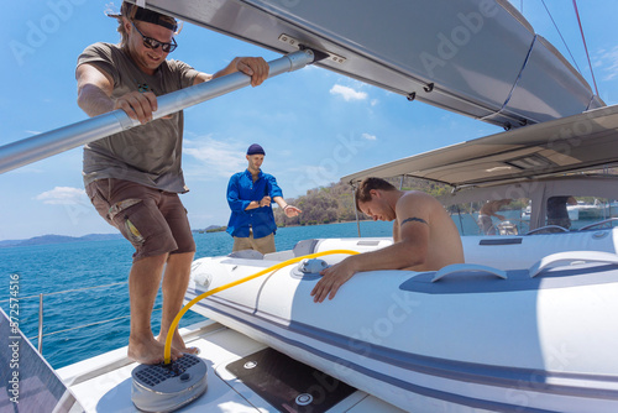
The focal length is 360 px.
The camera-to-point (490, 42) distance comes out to 2.02 m.
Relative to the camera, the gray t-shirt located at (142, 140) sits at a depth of 1.60 m.
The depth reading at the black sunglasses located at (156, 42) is 1.44 m.
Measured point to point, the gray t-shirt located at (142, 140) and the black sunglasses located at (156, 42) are 0.41 m apart.
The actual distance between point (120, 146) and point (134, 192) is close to 0.21 m.
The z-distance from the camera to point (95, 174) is 1.51 m.
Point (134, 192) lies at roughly 1.55 m from the camera.
